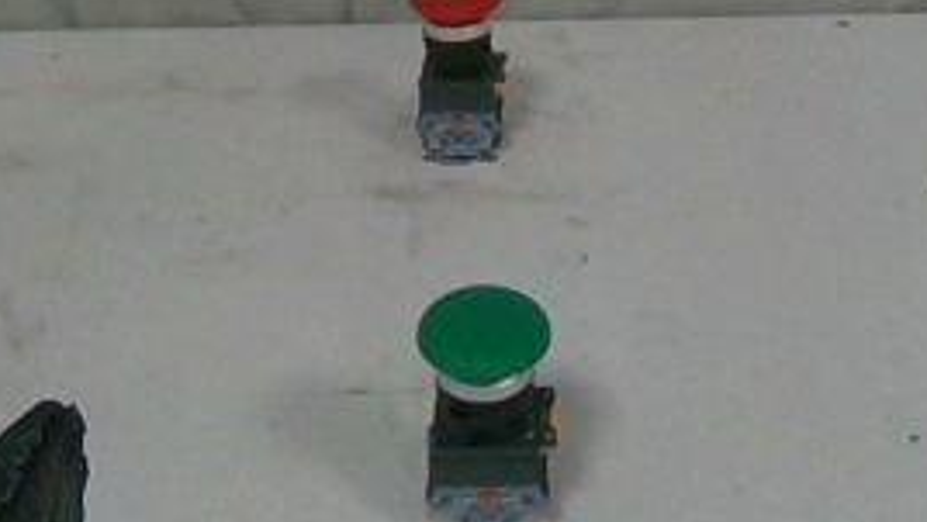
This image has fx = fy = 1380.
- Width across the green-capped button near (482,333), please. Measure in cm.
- about 3.6 centimetres
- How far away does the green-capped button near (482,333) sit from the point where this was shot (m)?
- about 0.391 metres
